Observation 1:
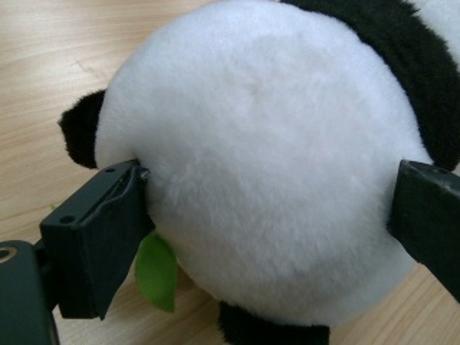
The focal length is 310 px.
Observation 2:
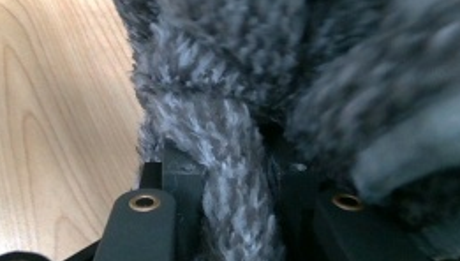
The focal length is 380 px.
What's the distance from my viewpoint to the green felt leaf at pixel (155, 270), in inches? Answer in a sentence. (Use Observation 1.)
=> The green felt leaf at pixel (155, 270) appears at a camera distance of 4.6 inches.
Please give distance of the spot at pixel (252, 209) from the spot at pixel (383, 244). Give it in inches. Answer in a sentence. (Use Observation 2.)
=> As the crow flies, the spot at pixel (252, 209) to the spot at pixel (383, 244) is 0.9 inches.
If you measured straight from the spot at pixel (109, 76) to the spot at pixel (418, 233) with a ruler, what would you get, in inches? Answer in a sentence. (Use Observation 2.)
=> In the real scene, the spot at pixel (109, 76) and the spot at pixel (418, 233) are separated by 6.5 inches, point to point.
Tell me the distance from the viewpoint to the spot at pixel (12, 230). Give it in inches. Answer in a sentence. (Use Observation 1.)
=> The distance from the camera to the spot at pixel (12, 230) is 6.1 inches.
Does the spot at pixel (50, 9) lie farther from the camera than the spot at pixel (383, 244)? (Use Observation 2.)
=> Yes.
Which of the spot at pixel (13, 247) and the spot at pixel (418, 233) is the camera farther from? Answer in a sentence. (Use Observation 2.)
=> In terms of distance to the camera, between the spot at pixel (13, 247) and the spot at pixel (418, 233) the larger belongs to the spot at pixel (13, 247).
